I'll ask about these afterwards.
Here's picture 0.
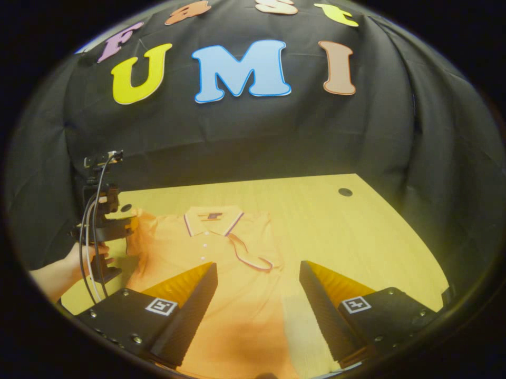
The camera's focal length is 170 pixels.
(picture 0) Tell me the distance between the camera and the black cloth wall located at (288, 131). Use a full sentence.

From where the picture was taken, the black cloth wall located at (288, 131) is about 598 millimetres away.

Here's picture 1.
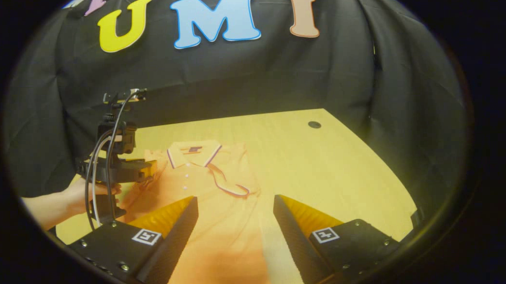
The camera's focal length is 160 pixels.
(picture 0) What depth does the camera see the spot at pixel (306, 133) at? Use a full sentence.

The depth at the spot at pixel (306, 133) is 598 millimetres.

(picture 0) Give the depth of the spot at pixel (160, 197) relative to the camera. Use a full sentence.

The distance between the camera and the spot at pixel (160, 197) comes out to 544 millimetres.

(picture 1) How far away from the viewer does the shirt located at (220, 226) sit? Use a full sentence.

The shirt located at (220, 226) lies at roughly 220 millimetres from the camera.

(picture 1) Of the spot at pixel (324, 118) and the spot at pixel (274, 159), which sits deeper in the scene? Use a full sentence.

Of the spot at pixel (324, 118) and the spot at pixel (274, 159), the one with the larger depth is the spot at pixel (324, 118).

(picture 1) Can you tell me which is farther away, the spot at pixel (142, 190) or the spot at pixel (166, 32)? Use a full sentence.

Between the spot at pixel (142, 190) and the spot at pixel (166, 32), the object deeper in the scene is the spot at pixel (166, 32).

